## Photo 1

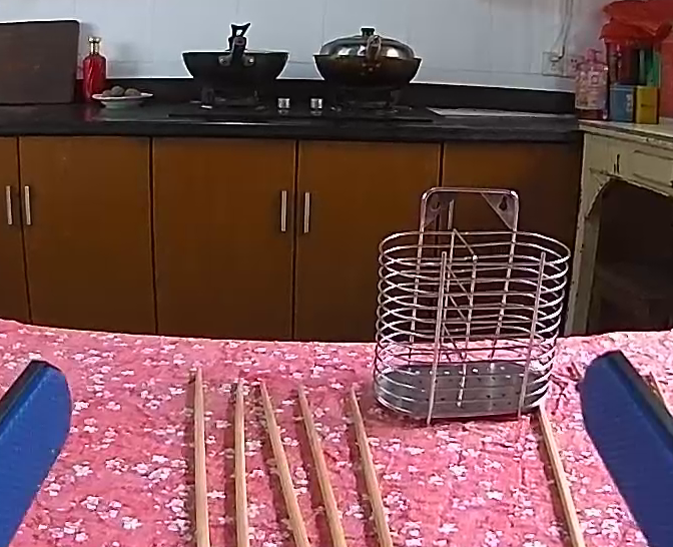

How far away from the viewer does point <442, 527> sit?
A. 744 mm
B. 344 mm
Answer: B. 344 mm
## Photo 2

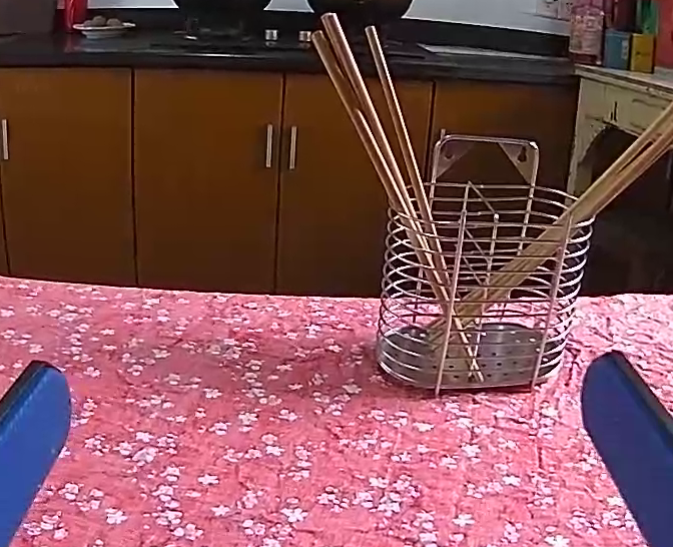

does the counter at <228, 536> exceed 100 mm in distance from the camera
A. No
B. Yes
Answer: B. Yes
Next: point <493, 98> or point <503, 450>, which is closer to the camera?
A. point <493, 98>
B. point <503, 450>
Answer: B. point <503, 450>
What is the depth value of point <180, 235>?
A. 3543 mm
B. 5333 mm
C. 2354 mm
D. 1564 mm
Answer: D. 1564 mm
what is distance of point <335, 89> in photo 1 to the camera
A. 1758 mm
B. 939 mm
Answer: A. 1758 mm
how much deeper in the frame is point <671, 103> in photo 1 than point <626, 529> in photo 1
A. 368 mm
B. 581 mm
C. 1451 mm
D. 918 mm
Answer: C. 1451 mm
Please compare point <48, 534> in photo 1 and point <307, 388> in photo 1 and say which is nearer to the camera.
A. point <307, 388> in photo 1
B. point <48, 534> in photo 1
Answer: B. point <48, 534> in photo 1
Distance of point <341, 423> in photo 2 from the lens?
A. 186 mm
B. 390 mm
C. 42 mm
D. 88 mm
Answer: B. 390 mm
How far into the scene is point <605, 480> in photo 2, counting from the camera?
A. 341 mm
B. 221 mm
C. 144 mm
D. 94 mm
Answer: A. 341 mm
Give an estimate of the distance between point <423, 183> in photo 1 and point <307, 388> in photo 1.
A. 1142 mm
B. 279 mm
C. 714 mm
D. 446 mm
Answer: A. 1142 mm
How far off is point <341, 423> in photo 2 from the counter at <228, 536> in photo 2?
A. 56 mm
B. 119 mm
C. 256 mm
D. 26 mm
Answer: B. 119 mm
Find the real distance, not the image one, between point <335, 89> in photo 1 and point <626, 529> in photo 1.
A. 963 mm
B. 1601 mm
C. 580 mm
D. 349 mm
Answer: B. 1601 mm
